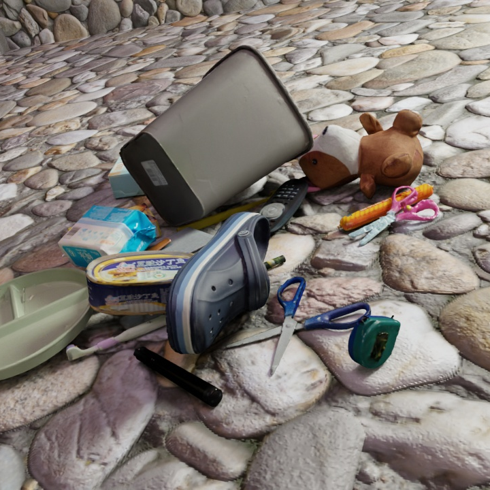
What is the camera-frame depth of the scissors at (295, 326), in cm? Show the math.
Edges: (224, 347), (370, 309)
Physical size across the view ≈ 17.4 cm
Size in pixels = √((370 − 224)² + (347 − 309)²) = 151 px
Focal length ≈ 620 px
Distance = focal length × physical size ÷ size in pixels = 620 × 17.4 ÷ 151 = 71.4 cm
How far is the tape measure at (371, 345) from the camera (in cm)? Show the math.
Edges: (374, 315), (374, 368)
Physical size across the view ≈ 5.3 cm
Size in pixels = 368 − 315 = 53 px
Distance = focal length × physical size ÷ size in pixels = 620 × 5.3 ÷ 53 = 62.0 cm
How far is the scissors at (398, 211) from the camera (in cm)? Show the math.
Edges: (348, 234), (435, 202)
Physical size across the view ≈ 12.9 cm
Size in pixels = √((435 − 348)² + (234 − 202)²) = 93 px
Distance = focal length × physical size ÷ size in pixels = 620 × 12.9 ÷ 93 = 86.0 cm
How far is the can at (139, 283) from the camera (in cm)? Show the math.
Edges: (87, 266), (185, 264)
Physical size across the view ≈ 12.2 cm
Size in pixels = √((185 − 87)² + (266 − 264)²) = 98 px
Distance = focal length × physical size ÷ size in pixels = 620 × 12.2 ÷ 98 = 77.2 cm
